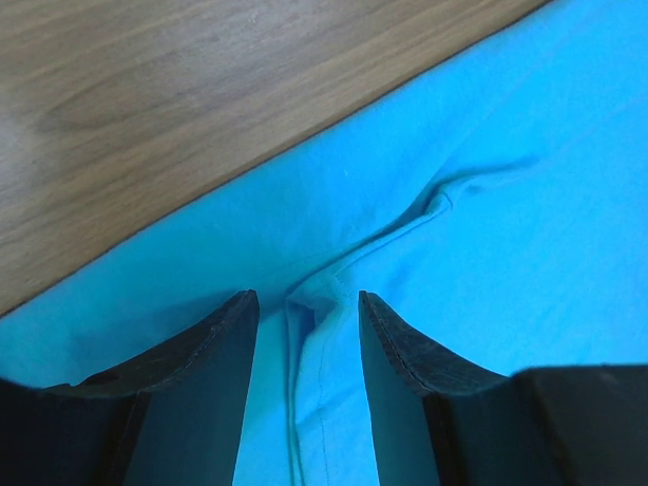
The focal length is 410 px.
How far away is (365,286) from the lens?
18.2cm

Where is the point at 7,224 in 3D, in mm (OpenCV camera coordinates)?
(-92, -5, 119)

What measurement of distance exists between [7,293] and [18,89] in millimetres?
59

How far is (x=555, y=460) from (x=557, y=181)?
24.3 cm

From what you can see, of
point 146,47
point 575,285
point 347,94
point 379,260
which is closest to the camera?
point 146,47

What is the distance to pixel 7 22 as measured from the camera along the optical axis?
0.358 feet

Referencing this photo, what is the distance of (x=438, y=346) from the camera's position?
9.2cm

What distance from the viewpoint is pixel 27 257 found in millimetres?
124

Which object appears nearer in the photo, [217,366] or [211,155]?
[217,366]

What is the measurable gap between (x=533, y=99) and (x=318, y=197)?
12.7 centimetres

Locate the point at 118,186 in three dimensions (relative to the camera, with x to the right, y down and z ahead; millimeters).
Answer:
(-65, -18, 131)

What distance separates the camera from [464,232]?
210 millimetres

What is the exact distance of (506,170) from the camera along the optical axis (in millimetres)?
210

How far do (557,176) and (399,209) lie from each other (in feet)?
0.390

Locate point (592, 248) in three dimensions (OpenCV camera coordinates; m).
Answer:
(0.183, 0.004, 0.278)

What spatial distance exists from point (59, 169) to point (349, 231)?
0.335ft

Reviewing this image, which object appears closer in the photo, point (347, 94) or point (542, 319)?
point (347, 94)

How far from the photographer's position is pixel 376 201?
0.561 feet

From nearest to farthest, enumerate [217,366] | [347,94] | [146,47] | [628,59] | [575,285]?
[217,366] → [146,47] → [347,94] → [628,59] → [575,285]

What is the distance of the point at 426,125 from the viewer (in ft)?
0.574

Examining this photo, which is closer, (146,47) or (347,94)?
(146,47)

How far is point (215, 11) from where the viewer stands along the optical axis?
0.132 m

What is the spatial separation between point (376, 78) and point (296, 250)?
0.076 meters
